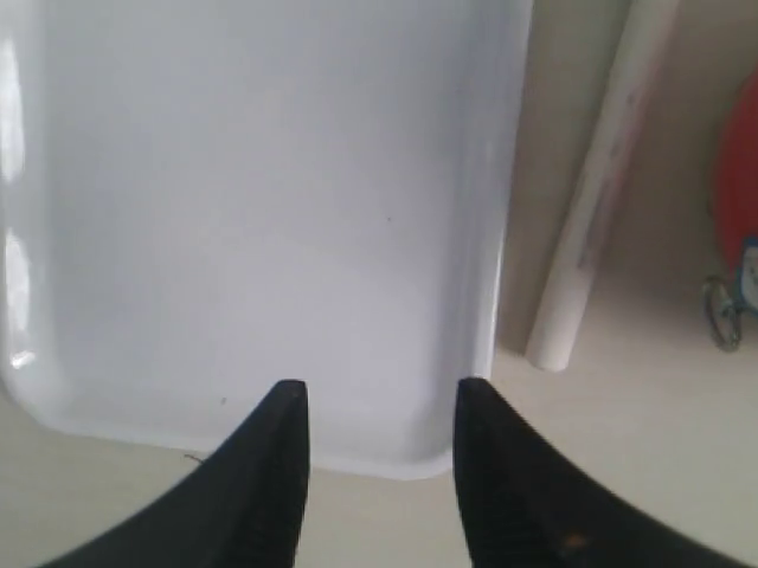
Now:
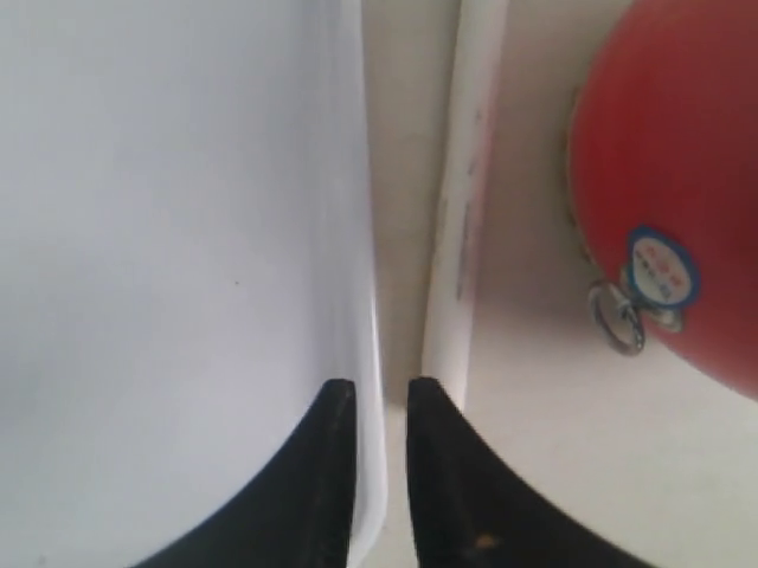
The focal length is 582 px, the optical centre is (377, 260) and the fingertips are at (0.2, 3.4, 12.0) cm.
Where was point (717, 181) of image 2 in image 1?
out of view
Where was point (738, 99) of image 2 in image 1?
out of view
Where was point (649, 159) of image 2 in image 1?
out of view
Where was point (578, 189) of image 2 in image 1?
[716, 186]
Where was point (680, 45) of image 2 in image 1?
out of view
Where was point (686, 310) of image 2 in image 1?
out of view
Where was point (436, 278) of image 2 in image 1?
[562, 245]
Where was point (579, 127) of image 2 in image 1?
[730, 126]
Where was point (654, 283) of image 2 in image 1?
[756, 290]
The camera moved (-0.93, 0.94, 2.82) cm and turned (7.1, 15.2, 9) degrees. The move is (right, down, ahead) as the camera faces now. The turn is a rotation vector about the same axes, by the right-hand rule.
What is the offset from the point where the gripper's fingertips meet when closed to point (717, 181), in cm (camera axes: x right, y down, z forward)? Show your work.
In image 1: out of view, so can't triangulate
Estimated depth ≈ 10.9 cm
Right of the camera = (x - centre x) · depth / focal length = (717 - 377) · 10.9 / 582 = 6.4 cm
Down from the camera = (y - centre y) · depth / focal length = (181 - 260) · 10.9 / 582 = -1.5 cm
Offset = (right, down, depth) - fingertips = (6.4, -1.5, 10.9) - (0.2, 3.4, 12.0) = (6.2, -4.9, -1.1) cm
Between the fingers? no
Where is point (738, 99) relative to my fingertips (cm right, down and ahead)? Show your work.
In image 1: out of view, so can't triangulate
Estimated depth ≈ 10.5 cm
Right of the camera = (x - centre x) · depth / focal length = (738 - 377) · 10.5 / 582 = 6.5 cm
Down from the camera = (y - centre y) · depth / focal length = (99 - 260) · 10.5 / 582 = -2.9 cm
Offset = (right, down, depth) - fingertips = (6.5, -2.9, 10.5) - (0.2, 3.4, 12.0) = (6.3, -6.3, -1.5) cm
Between the fingers? no
